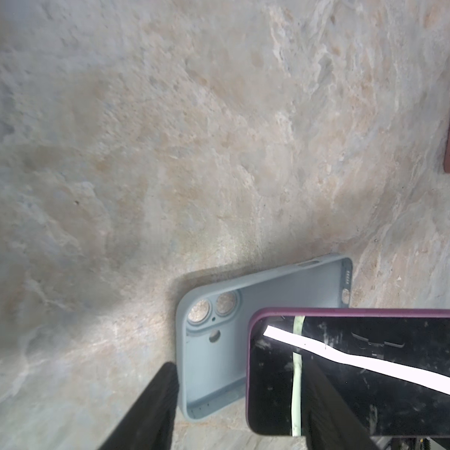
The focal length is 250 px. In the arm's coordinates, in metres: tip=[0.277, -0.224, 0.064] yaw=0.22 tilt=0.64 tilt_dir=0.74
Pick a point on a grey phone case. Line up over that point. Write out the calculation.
Grey phone case: pixel (311, 283)
Spot straight below the gripper: (187, 319)
Error right in the image ~ 0.103 m
Error up in the image ~ -0.005 m, after correcting for the viewing angle (in raw pixels, the point is above the landing spot)
Image right, in the arm's axes = (cos(yaw), sin(yaw)) = (cos(0.22), sin(0.22)) = (0.976, 0.218)
Image up, in the arm's axes = (-sin(yaw), cos(yaw)) = (-0.218, 0.976)
Move = error right * image right + error up * image up = 0.103 * (0.976, 0.218) + (-0.005) * (-0.218, 0.976) = (0.102, 0.018) m
Goal = tip + move = (0.277, -0.224) + (0.102, 0.018) = (0.379, -0.206) m
Length of the move = sqrt(0.102**2 + 0.018**2) = 0.104 m
Lined up to begin with (within 0.02 m)? 0.104 >= 0.02, so no
